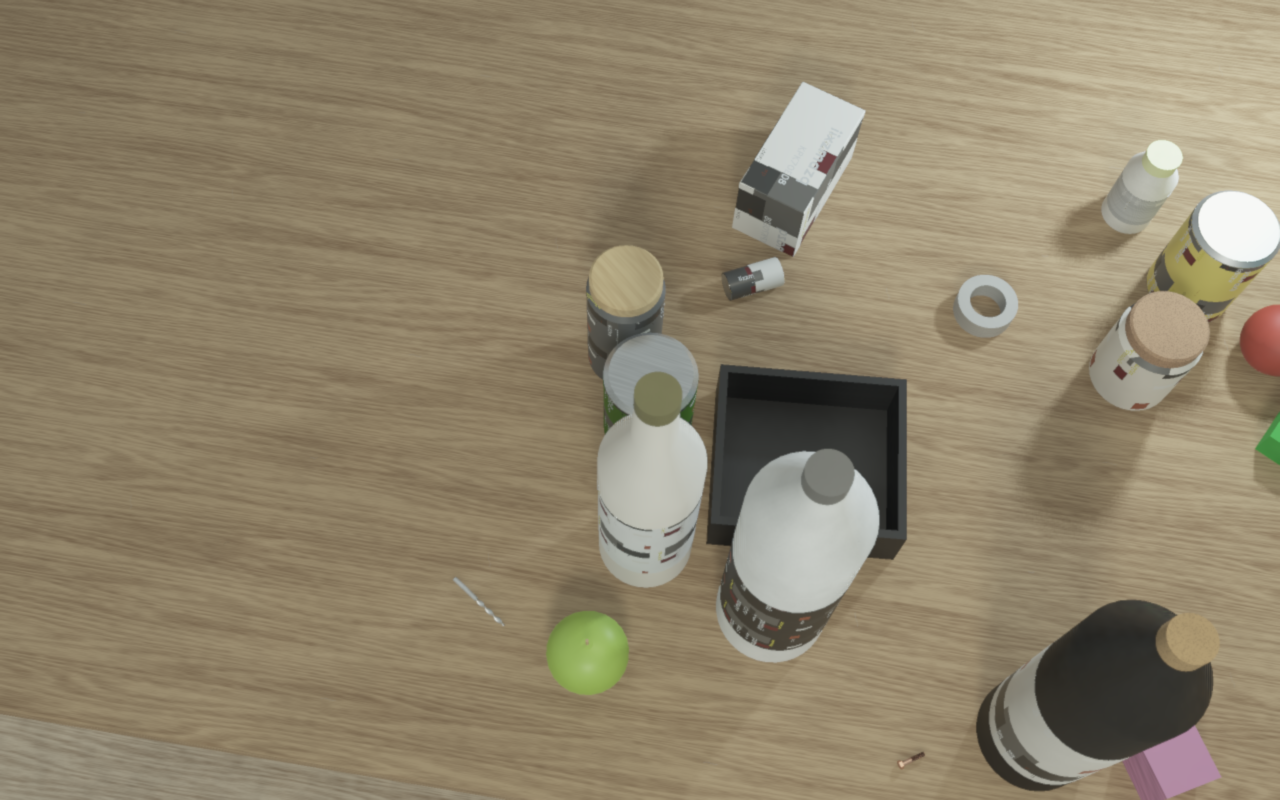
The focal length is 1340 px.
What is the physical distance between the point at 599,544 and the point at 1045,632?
0.365 meters

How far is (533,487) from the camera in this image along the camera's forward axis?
3.648ft

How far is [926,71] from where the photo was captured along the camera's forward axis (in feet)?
4.235

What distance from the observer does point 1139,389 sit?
1.109m

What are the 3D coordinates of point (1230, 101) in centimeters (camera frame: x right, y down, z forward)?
(56.7, -28.7, 128.5)

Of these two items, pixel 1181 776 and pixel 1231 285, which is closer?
pixel 1181 776

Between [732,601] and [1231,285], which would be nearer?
[732,601]

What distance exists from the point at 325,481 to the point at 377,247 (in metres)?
0.225

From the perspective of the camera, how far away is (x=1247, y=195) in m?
1.112

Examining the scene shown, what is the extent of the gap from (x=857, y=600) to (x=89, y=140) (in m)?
0.810

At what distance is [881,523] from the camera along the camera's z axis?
3.618 feet

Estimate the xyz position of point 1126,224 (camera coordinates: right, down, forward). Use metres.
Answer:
(0.440, -0.159, 1.211)

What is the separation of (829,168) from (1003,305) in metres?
0.197

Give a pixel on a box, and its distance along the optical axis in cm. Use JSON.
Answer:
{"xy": [797, 168], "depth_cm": 115.4}

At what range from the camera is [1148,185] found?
1160 mm

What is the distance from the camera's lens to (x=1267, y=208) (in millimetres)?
1108

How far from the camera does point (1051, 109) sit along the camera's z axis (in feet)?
4.188

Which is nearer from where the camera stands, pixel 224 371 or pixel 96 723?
pixel 96 723
